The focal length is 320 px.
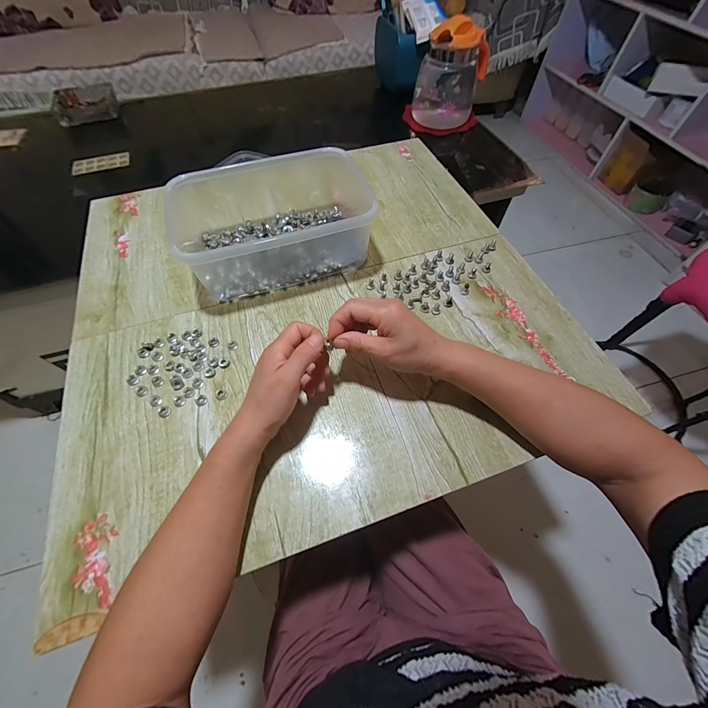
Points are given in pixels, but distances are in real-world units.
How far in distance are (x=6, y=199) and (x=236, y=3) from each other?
142.1 centimetres

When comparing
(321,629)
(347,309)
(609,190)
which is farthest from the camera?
(609,190)

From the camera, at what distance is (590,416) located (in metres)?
0.275

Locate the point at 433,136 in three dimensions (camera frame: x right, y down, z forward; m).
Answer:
(0.202, -0.550, 0.802)

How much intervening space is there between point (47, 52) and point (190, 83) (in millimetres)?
506

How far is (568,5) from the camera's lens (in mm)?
1266

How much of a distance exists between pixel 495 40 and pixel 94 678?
6.790ft

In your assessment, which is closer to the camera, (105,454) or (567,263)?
(105,454)

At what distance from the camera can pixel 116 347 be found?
0.380 m

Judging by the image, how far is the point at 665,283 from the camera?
117.6 centimetres

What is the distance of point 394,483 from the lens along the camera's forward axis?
30.5 cm

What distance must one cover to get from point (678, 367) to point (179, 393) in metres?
1.509

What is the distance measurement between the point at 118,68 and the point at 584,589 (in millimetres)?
2066

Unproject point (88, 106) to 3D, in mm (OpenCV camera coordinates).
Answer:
(-689, -642, 820)

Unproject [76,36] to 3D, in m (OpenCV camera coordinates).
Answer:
(-1.082, -1.237, 1.234)

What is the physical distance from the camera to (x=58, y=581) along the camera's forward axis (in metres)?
0.264

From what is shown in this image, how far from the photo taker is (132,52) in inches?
44.69

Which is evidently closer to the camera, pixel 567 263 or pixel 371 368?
pixel 371 368

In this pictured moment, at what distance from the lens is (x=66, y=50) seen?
1.166 metres

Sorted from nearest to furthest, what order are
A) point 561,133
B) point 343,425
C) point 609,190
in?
point 343,425, point 609,190, point 561,133

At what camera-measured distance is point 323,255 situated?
0.427 m

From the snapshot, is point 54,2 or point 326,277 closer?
point 326,277

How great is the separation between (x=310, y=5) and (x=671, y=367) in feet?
6.606
